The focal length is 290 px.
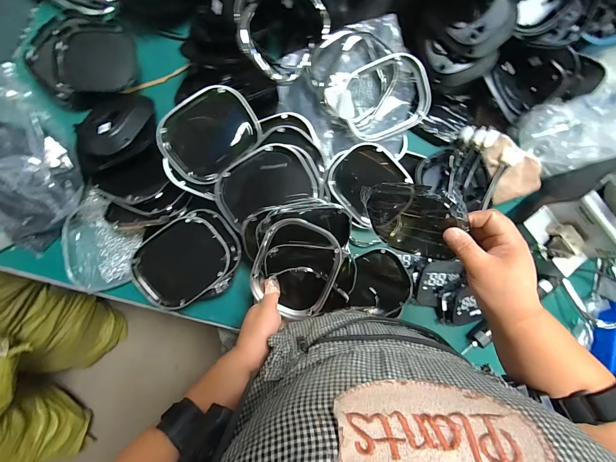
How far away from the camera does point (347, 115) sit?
0.510 m

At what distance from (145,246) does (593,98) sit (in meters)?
0.824

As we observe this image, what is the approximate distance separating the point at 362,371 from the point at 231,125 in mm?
455

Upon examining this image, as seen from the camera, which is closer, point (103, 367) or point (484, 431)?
point (484, 431)

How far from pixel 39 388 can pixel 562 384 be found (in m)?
1.439

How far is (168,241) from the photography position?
1.473ft

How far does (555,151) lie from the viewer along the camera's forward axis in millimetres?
549

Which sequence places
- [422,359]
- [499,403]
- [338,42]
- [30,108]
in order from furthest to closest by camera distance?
1. [338,42]
2. [30,108]
3. [422,359]
4. [499,403]

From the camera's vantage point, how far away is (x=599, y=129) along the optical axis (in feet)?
1.642

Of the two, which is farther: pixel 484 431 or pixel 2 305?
pixel 2 305

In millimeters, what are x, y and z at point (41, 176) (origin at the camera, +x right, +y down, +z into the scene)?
(-359, -74, 385)

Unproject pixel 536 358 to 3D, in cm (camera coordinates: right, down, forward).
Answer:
(22.3, 12.4, 27.9)

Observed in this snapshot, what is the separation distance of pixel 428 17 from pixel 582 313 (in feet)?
2.038

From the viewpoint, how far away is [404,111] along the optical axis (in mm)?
517

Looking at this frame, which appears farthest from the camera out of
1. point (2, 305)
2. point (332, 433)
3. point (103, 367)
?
point (103, 367)

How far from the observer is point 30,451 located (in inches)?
35.55

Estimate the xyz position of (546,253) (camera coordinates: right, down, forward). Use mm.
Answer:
(426, 40, 509)

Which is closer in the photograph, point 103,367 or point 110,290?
point 110,290

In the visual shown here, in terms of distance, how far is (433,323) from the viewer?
56.5 cm

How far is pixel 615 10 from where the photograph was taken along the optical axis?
60.0cm

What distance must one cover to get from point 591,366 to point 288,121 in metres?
0.486

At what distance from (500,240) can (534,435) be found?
0.184m

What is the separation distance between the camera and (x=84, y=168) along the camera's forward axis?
472 millimetres
